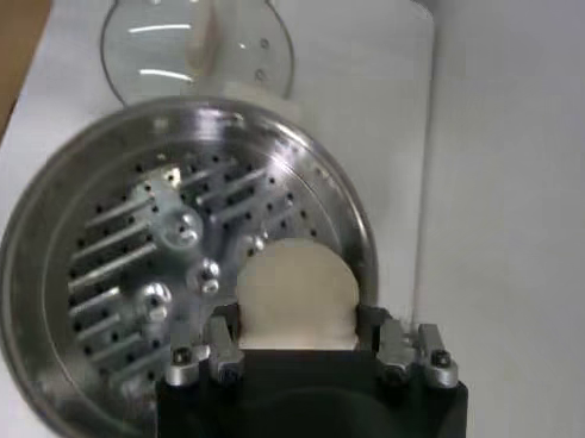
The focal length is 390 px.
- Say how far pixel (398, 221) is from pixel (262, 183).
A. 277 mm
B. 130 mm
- A
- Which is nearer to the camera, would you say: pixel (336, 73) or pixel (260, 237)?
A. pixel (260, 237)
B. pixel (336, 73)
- A
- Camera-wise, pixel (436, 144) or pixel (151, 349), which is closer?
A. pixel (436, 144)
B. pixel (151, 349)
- B
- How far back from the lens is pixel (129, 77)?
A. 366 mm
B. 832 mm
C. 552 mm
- C
